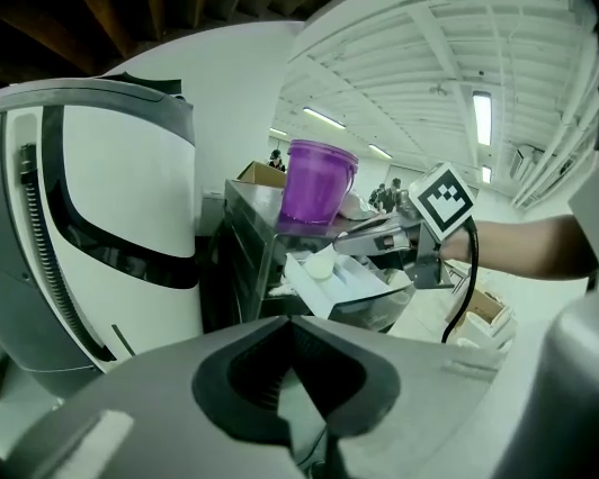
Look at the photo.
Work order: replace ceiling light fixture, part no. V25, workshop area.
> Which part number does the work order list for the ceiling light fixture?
V25
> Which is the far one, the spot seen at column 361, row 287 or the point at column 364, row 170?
the point at column 364, row 170
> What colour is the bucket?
Purple
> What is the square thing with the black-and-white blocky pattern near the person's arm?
It is a printed fiducial marker, the sort a camera can track, mounted on a hand-held device.
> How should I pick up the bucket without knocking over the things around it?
Take it by its handle and lift it straight up, slowly.
